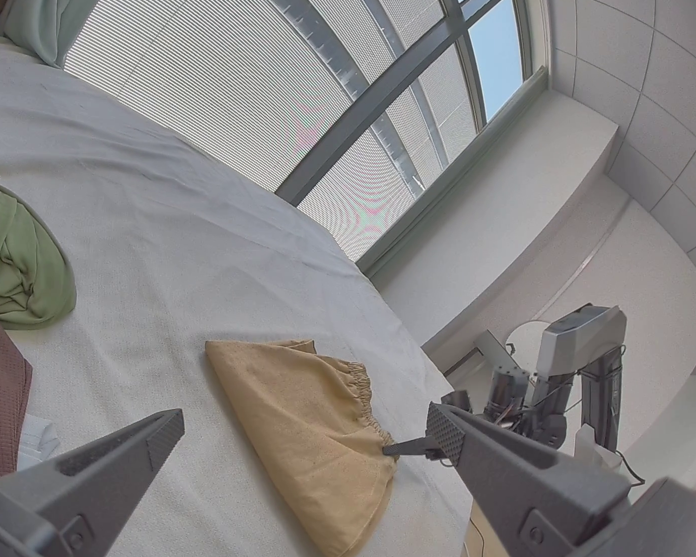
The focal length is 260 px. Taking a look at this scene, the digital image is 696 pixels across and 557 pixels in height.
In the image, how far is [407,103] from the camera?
58.96 inches

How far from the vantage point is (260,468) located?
20.4 centimetres

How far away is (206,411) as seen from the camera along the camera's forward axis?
0.204m

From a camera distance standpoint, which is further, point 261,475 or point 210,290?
point 210,290

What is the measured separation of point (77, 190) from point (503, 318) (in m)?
2.980

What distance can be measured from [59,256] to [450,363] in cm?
279.4

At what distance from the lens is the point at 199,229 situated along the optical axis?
0.430 metres

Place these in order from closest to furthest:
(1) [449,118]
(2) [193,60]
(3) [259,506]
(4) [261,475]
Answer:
(3) [259,506]
(4) [261,475]
(2) [193,60]
(1) [449,118]

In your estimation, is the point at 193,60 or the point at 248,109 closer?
the point at 193,60

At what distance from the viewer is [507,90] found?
199.0 centimetres

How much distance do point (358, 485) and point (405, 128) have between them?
6.219 ft

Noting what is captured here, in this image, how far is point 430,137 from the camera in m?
1.822

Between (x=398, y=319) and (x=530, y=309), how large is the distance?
75.06 inches

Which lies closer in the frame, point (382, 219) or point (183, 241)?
point (183, 241)

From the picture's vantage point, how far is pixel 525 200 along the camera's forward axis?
6.381 ft

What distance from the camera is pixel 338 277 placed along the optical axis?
98.1 centimetres

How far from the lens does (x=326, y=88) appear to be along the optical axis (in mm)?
1220

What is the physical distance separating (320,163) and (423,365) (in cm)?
117.9

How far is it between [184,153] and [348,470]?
92.5cm

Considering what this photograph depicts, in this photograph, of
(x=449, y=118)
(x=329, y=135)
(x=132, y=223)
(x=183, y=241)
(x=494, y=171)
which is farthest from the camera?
(x=494, y=171)

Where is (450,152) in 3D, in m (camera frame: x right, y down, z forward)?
(0.902, -1.058, 2.067)

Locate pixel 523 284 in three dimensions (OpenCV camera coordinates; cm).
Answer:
(177.3, 5.3, 242.7)

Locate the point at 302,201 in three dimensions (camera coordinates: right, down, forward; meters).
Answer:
(-0.270, -0.471, 1.541)
